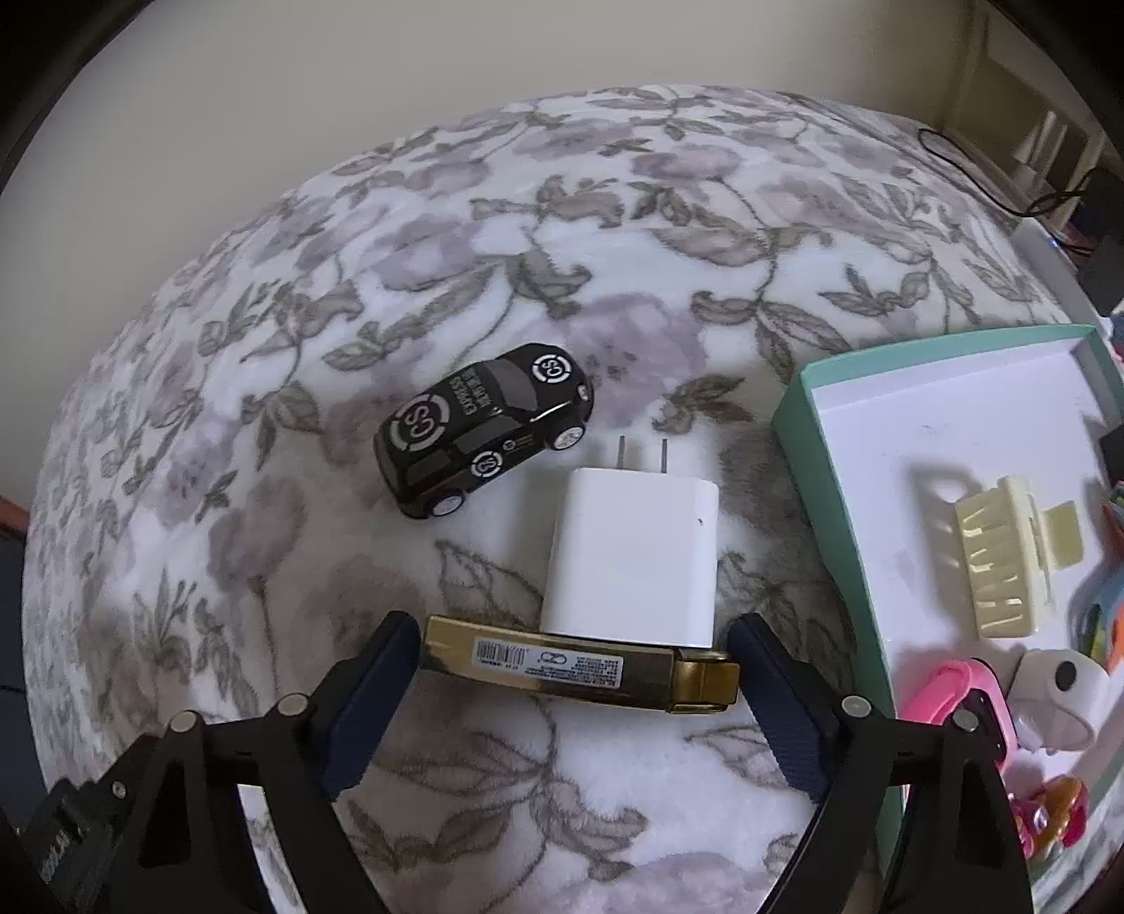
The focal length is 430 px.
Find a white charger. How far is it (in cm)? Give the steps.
Location: (634, 557)
Opposite edges: (625, 641), (640, 471)
Span in the image = sqrt((640 - 625)**2 + (641 - 471)**2) = 171 px
True span ~ 4.1 cm
Depth = focal length * true span / span in the image = 430 * 4.1 / 171 = 10.3 cm
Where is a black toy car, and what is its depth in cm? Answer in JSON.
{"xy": [493, 414], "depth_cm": 11.7}
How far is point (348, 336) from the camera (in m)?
0.167
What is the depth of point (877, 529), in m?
0.113
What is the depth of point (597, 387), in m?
0.143
